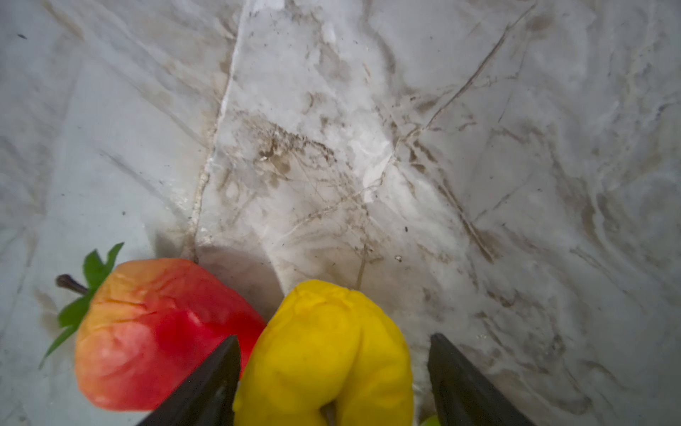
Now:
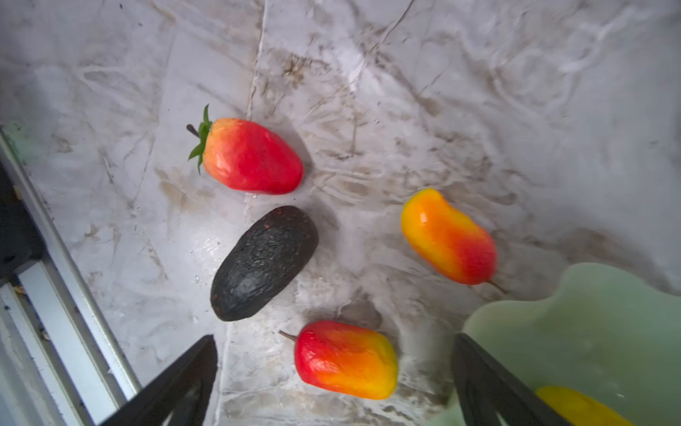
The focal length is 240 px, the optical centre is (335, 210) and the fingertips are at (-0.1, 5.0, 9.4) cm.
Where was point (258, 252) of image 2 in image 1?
out of view
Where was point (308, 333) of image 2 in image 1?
out of view
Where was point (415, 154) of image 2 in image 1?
[451, 318]
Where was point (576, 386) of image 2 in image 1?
out of view
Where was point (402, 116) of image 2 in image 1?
[439, 255]
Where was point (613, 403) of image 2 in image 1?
out of view
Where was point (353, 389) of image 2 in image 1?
out of view
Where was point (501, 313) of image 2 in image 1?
out of view
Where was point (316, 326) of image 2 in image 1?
out of view
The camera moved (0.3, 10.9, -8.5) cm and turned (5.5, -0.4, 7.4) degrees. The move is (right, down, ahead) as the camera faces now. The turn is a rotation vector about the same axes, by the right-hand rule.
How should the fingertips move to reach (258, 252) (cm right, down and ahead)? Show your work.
Same point in image 1: out of view, so can't triangulate
Estimated depth ≈ 15.9 cm
Right of the camera ≈ -5.1 cm
Down from the camera ≈ 2.6 cm
From the fingertips = (right, down, depth) - fingertips = (-5.1, 2.6, 15.9) - (-0.1, 5.0, 9.4) = (-5.0, -2.4, 6.5) cm
Would the fingertips close on that exact spot? no
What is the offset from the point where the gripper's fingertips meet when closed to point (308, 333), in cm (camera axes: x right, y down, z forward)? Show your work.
Same point in image 1: out of view, so can't triangulate
Estimated depth ≈ 17.3 cm
Right of the camera ≈ -1.9 cm
Down from the camera ≈ 8.3 cm
From the fingertips = (right, down, depth) - fingertips = (-1.9, 8.3, 17.3) - (-0.1, 5.0, 9.4) = (-1.8, 3.3, 7.9) cm
Would the fingertips close on that exact spot? no
